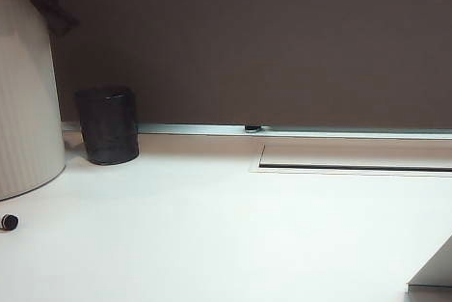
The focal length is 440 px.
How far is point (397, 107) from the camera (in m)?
0.715
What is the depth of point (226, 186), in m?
0.577
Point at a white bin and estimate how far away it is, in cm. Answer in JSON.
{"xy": [11, 89], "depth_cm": 50.1}
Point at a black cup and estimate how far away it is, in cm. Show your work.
Location: (107, 125)
Edge pixels: (103, 87), (112, 164)
Size in pixels = sqrt((112 - 103)^2 + (164 - 87)^2) = 78 px
True size ≈ 11.1 cm
Depth = focal length * true size / size in pixels = 440 * 11.1 / 78 = 62.6 cm
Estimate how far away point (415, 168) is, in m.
0.627
